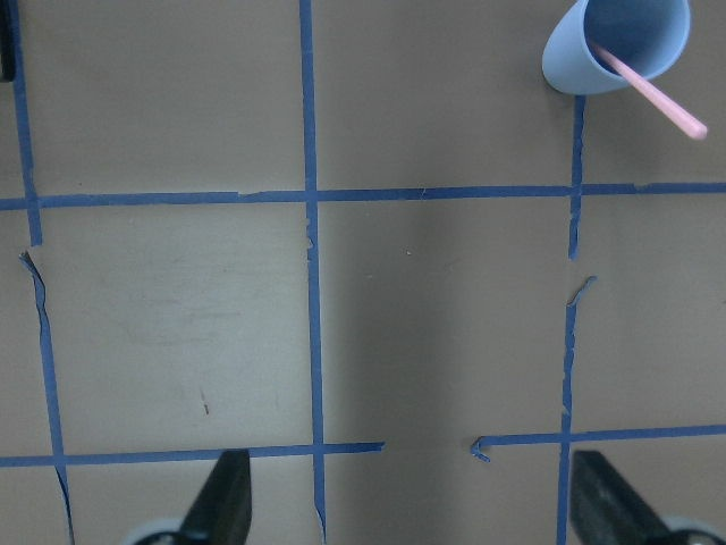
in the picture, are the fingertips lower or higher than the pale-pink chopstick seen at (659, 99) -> Lower
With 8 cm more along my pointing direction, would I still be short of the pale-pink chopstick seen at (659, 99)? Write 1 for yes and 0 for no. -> 1
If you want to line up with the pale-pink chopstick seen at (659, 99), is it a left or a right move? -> Right
